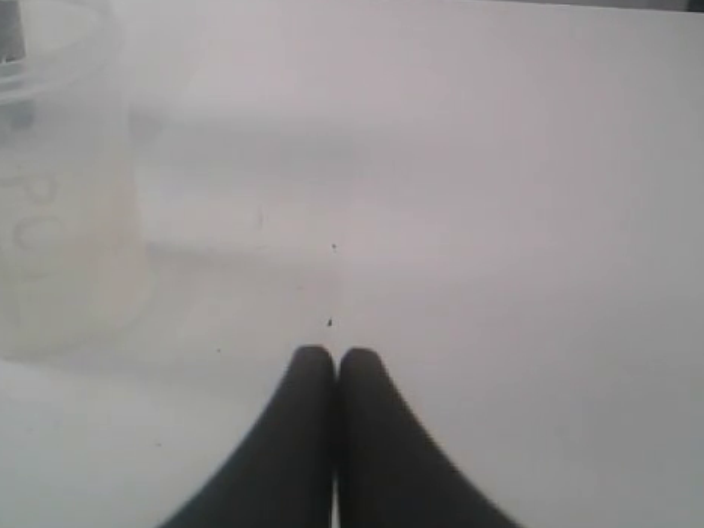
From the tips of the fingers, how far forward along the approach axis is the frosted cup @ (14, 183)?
0.153 m

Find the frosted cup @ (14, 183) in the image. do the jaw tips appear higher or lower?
Lower

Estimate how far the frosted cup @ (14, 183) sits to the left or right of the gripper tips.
Left 0.110 m

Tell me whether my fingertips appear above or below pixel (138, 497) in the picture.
Above

